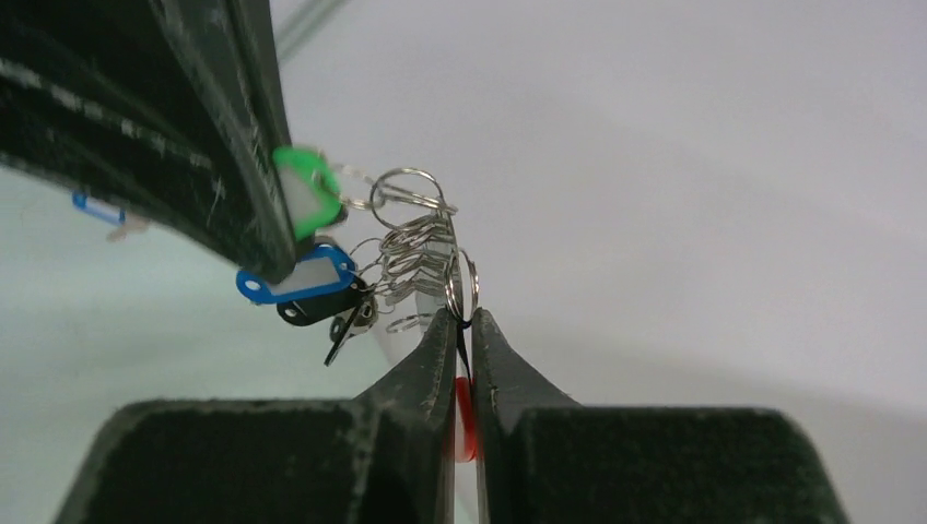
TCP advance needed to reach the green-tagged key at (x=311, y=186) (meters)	0.007
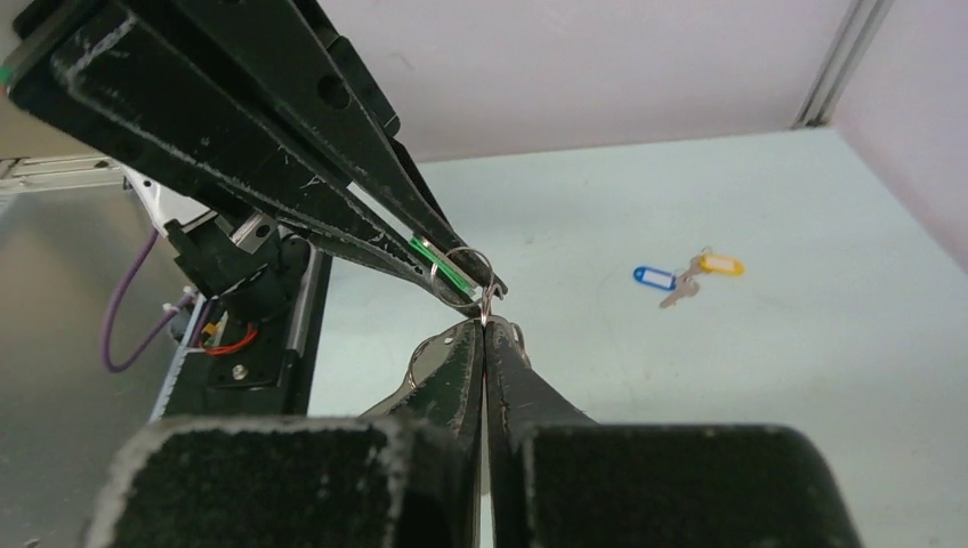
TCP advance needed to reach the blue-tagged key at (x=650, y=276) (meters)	0.263
